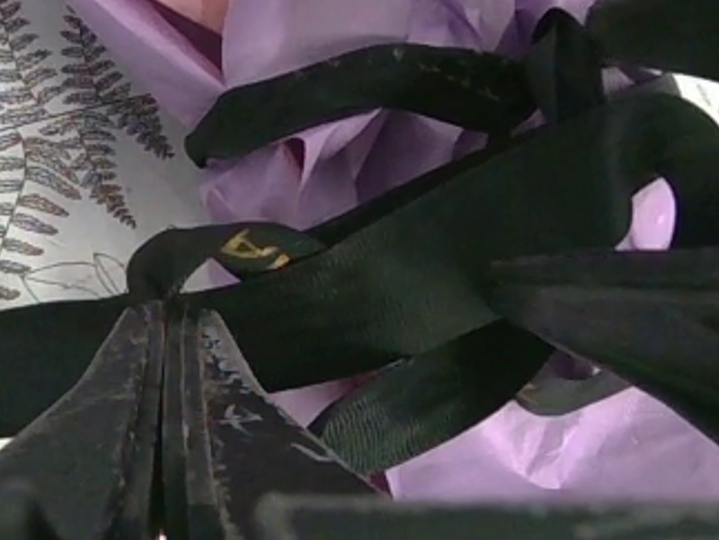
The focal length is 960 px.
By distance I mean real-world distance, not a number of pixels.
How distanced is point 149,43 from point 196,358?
9.0 cm

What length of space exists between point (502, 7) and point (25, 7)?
4.15 inches

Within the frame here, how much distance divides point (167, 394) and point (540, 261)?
7.4 centimetres

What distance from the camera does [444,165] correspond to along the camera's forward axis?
0.582 feet

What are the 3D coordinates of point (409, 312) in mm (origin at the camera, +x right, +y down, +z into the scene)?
(8, 7, 165)

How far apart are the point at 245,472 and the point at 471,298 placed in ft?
0.301

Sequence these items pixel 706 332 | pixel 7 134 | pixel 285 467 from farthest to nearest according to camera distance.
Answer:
pixel 7 134 > pixel 706 332 > pixel 285 467

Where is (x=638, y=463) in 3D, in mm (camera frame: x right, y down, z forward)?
(66, 47, 252)

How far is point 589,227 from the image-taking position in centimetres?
17.4

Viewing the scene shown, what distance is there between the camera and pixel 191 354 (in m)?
0.115

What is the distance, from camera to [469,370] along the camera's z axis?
0.171 metres

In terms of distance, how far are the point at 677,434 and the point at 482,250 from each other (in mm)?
109

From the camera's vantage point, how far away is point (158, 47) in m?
0.182

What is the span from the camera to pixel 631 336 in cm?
14.4

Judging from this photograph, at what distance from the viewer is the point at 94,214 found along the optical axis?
20.6 cm

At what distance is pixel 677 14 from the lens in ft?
0.587

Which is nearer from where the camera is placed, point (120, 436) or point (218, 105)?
point (120, 436)

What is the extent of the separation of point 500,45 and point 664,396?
0.092 metres

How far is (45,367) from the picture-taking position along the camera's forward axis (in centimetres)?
17.4

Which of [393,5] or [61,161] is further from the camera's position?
[61,161]

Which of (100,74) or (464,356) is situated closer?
(464,356)

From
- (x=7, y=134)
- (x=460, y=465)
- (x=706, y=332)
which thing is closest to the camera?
(x=706, y=332)

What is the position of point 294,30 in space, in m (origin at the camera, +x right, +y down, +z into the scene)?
(-0.012, -0.045, 0.177)
